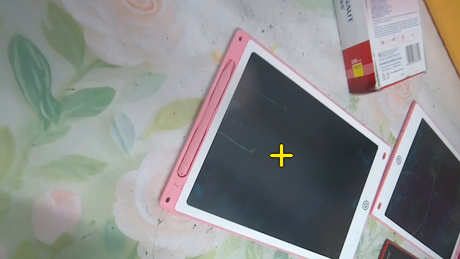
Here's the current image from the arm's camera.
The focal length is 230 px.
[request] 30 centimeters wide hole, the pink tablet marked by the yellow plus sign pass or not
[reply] yes
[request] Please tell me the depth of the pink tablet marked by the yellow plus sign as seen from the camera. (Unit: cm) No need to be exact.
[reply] 28 centimeters
